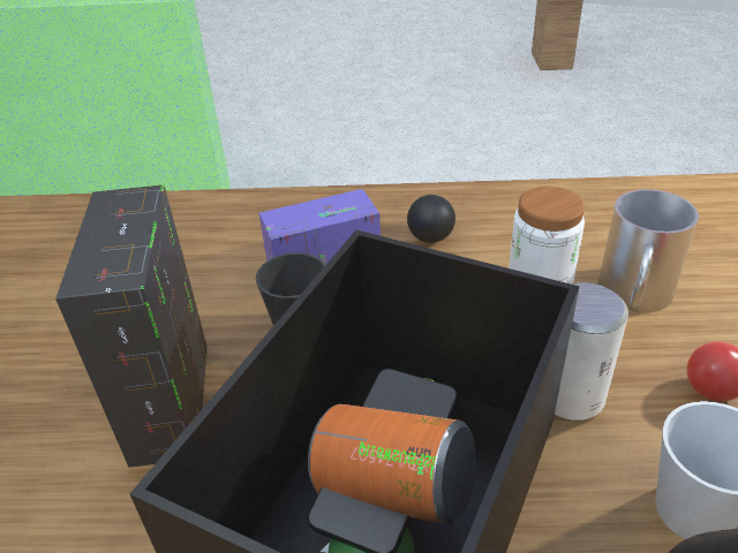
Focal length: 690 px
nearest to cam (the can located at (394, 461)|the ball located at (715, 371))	The can
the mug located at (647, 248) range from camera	704 millimetres
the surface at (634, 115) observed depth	2546 millimetres
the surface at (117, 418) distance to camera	592 millimetres
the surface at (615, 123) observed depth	2503 millimetres
